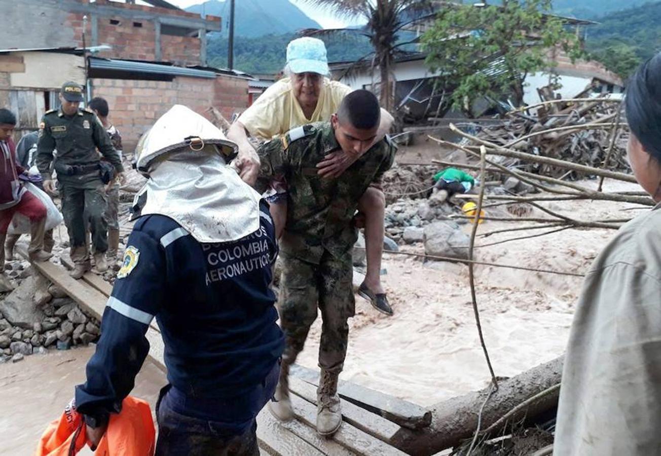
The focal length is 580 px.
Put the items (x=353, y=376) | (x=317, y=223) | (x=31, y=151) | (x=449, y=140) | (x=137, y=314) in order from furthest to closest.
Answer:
(x=449, y=140) → (x=31, y=151) → (x=353, y=376) → (x=317, y=223) → (x=137, y=314)

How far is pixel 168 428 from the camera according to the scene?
1.96 metres

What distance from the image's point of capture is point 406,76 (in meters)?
19.4

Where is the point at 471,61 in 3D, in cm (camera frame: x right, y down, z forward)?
(390, -464, 1611)

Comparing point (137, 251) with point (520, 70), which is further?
point (520, 70)

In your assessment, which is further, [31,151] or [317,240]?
[31,151]

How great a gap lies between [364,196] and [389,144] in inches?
12.0

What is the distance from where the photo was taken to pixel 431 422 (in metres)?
2.96

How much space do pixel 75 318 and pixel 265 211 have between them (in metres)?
4.80

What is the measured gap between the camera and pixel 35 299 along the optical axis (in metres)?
6.19

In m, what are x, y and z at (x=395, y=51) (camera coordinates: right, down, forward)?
(2.01, -5.45, 17.95)

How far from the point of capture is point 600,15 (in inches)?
1624

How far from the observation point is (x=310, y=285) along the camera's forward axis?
2898mm

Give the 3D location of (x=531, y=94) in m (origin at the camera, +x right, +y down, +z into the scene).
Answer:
(6.54, -4.33, 18.83)

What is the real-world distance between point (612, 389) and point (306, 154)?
77.9 inches

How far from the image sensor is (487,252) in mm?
8195

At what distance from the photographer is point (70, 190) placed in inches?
235

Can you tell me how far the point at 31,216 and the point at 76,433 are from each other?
16.5ft

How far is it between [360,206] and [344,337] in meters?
0.68

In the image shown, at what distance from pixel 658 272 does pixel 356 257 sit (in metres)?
6.87

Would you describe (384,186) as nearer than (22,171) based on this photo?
No

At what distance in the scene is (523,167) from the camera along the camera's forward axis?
12.4 m

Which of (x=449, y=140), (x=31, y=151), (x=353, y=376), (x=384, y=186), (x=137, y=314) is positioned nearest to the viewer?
(x=137, y=314)
